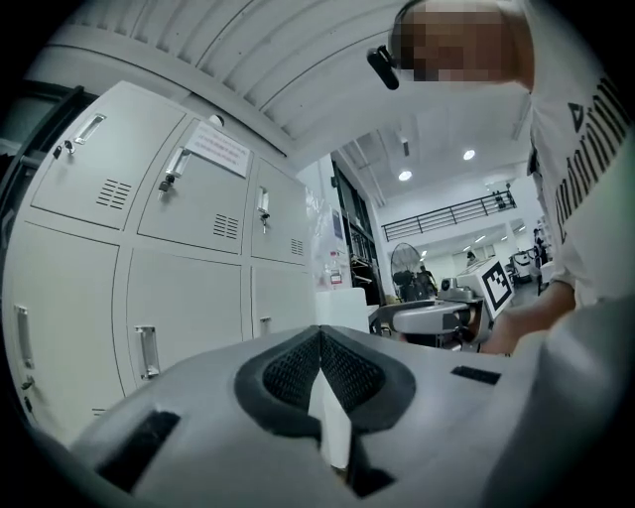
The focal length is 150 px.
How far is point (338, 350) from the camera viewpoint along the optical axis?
77 millimetres

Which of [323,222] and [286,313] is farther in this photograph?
[323,222]

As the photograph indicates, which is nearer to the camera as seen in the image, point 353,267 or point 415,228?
point 353,267

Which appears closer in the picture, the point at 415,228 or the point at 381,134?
the point at 381,134

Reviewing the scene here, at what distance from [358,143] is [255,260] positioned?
188.96 inches

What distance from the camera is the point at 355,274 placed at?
82.89 inches

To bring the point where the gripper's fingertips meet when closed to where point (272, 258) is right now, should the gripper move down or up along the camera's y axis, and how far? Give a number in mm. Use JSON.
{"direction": "up", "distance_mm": 34}

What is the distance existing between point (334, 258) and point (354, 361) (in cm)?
82.3

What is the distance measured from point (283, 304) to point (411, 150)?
554.4 centimetres

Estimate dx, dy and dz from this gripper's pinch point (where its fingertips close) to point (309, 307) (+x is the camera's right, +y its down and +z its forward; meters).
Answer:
(-0.037, 0.163, 0.463)

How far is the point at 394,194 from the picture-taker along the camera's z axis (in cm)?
570.7

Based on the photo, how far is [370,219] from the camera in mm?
5399

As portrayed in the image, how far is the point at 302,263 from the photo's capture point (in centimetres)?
60.7

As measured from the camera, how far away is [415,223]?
5.162 m

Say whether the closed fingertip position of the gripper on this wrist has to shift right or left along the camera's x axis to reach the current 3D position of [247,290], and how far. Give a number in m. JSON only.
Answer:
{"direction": "left", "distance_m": 0.197}

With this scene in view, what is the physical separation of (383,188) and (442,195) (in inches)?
91.08

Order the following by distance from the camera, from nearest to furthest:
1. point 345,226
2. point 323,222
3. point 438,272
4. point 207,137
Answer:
1. point 207,137
2. point 323,222
3. point 345,226
4. point 438,272

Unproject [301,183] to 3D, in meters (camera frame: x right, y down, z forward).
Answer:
(-0.081, -0.366, 0.747)

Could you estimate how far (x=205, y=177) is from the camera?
33.9 centimetres

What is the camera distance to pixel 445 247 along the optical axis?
472.9cm

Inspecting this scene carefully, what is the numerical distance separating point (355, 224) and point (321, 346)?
12.470 feet

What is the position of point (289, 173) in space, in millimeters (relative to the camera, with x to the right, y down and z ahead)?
(-133, -387, 675)

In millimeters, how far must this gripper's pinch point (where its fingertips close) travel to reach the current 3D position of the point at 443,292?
207

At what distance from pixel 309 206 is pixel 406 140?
4538 mm

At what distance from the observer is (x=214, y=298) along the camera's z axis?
0.308 metres

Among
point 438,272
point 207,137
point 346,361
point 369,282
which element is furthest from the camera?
point 438,272

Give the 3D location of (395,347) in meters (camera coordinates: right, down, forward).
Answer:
(0.041, 0.050, 0.065)
